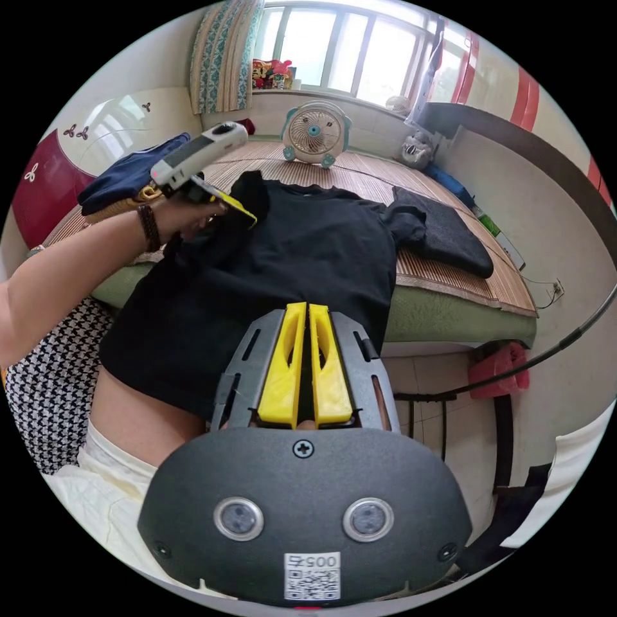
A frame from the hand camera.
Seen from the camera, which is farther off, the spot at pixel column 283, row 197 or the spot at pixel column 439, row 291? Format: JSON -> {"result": "spot at pixel column 283, row 197"}
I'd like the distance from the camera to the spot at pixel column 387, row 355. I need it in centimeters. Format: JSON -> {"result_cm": 84.9}
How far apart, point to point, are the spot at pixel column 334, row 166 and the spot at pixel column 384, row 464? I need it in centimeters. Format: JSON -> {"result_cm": 110.8}
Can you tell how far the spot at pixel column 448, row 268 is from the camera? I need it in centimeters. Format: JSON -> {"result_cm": 43.5}
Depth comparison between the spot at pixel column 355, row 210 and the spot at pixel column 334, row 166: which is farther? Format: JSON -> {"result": "spot at pixel column 334, row 166"}
